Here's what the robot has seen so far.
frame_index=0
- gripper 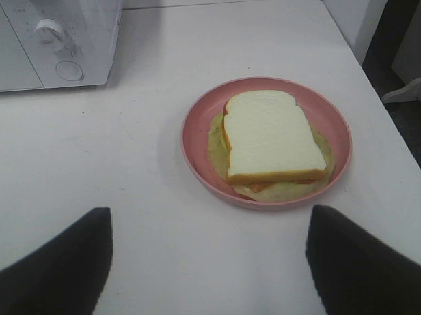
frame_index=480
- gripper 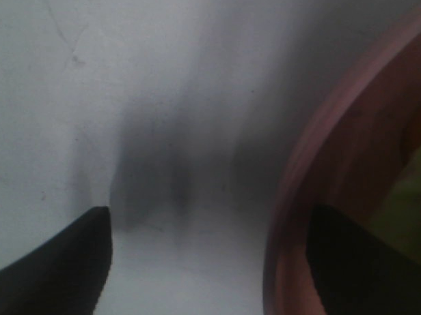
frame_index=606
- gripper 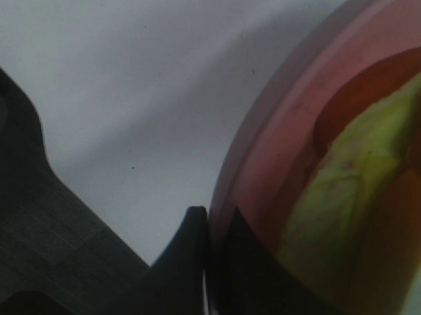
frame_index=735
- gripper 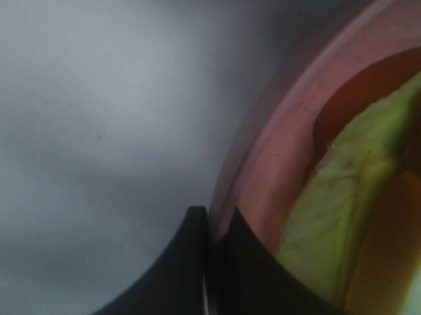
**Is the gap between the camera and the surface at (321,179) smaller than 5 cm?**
no

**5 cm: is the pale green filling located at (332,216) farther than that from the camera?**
yes

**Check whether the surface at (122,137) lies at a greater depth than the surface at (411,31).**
yes

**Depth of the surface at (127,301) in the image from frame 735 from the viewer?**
6.6 cm.

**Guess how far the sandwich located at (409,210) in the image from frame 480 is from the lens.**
Roughly 10.6 cm from the viewpoint.

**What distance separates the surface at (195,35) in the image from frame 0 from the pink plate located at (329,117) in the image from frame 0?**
Roughly 29.8 cm.

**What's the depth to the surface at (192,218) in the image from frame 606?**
It's about 10.4 cm away.

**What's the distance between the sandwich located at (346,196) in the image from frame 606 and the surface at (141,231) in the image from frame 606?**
20.0 cm

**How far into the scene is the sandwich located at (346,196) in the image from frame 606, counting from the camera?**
Somewhere near 12.3 cm.

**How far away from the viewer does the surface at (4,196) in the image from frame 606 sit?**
106.0 cm, roughly.

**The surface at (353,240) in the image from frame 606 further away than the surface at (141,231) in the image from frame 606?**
no

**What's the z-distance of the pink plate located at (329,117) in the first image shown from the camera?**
Estimated at 45.0 cm.

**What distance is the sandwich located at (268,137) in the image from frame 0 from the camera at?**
I'd estimate 39.7 cm.

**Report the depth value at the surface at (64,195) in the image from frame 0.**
41.6 cm.

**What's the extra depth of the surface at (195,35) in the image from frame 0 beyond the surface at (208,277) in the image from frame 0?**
Approximately 25.9 cm.

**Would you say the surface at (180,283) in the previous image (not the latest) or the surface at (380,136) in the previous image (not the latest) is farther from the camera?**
The surface at (380,136) in the previous image (not the latest) sits farther back.

